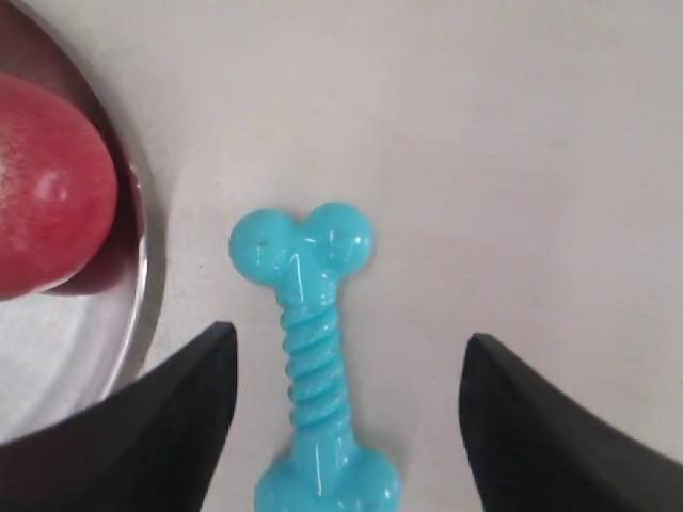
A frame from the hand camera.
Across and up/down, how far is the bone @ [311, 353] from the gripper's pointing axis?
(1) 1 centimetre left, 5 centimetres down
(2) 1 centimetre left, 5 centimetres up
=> 1
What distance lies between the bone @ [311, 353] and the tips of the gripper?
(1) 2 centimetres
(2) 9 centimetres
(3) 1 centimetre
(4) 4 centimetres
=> 2
